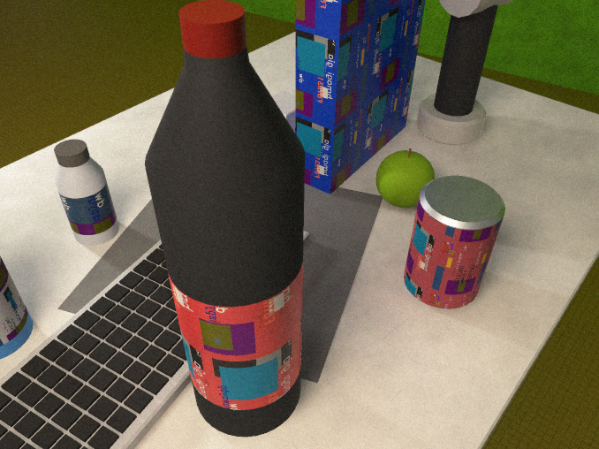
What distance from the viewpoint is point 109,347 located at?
0.469m

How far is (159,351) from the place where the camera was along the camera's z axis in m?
0.467

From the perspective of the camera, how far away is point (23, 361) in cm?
46.1

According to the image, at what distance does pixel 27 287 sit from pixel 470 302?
43.3 cm

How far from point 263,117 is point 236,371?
0.180 meters

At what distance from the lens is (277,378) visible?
1.280 ft

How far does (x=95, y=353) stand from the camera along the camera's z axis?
0.464 m

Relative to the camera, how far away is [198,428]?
1.419 ft

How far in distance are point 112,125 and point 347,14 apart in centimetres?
39.8

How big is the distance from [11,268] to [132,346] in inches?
7.38

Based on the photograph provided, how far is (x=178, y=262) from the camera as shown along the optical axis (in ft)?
1.030

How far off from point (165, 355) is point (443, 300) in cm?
25.7

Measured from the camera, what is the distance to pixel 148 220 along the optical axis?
0.621 meters

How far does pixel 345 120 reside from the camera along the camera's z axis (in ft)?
2.021

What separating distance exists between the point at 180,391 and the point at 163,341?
4.7 centimetres

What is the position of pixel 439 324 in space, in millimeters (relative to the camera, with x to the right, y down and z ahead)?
(131, 94, 513)

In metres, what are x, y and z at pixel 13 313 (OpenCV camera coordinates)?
(-0.244, 0.076, 0.472)

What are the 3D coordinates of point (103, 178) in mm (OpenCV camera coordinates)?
(-198, -47, 562)
